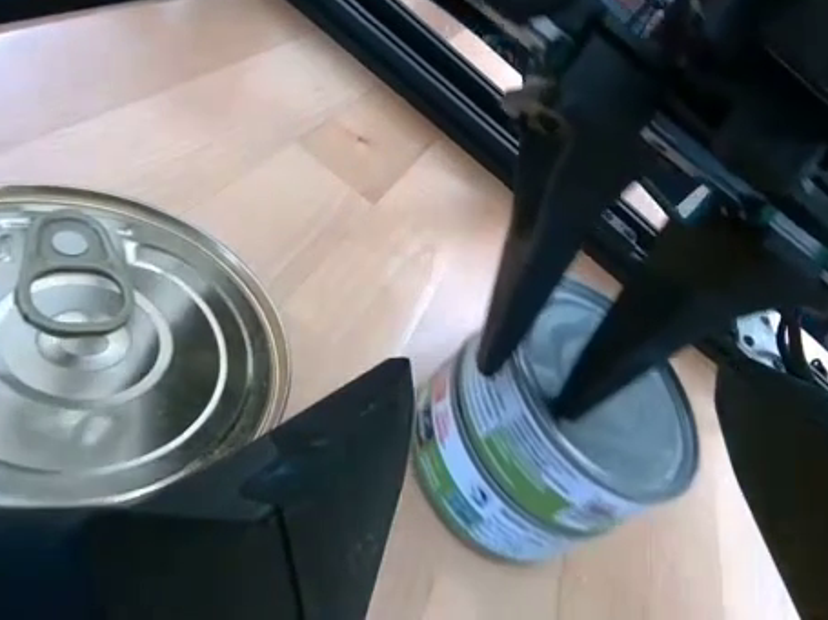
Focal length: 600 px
you're the gripper. is the tin at pixel (106, 364) less than 4 centimetres from your fingertips?
Answer: No
